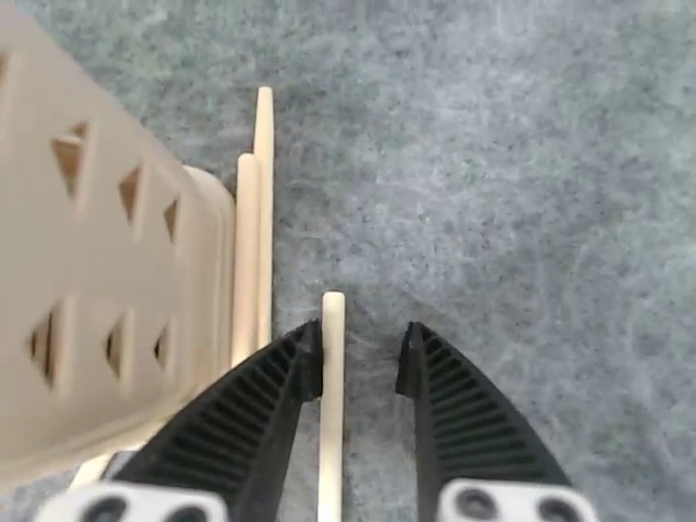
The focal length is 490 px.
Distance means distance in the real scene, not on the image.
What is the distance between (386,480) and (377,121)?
95 mm

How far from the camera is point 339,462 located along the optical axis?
0.406 feet

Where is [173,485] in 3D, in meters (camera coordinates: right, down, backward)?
(-0.030, 0.036, -0.079)

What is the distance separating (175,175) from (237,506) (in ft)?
0.22

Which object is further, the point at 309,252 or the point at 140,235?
the point at 309,252

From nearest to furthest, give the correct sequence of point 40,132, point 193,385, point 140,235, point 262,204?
1. point 40,132
2. point 140,235
3. point 193,385
4. point 262,204

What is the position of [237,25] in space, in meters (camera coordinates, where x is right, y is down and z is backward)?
(-0.036, -0.070, -0.146)

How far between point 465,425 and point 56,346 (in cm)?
6.9

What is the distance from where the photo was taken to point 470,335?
4.97 inches

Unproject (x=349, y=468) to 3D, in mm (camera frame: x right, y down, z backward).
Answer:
(-2, 52, -124)

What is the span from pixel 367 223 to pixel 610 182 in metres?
0.06

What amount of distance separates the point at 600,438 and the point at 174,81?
0.15 metres

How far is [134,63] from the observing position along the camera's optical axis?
5.79 inches

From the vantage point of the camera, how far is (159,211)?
0.316ft

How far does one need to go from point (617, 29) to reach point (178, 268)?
13.0 cm

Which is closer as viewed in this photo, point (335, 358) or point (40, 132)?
point (40, 132)

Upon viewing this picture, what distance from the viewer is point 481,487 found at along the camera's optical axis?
0.246 feet

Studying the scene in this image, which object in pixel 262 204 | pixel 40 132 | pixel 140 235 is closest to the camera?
pixel 40 132

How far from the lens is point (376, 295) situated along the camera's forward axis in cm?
13.0

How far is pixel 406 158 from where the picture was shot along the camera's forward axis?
13.5 cm

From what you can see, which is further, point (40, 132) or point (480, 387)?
point (480, 387)

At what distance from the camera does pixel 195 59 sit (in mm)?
145

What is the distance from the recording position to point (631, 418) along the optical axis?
120 mm
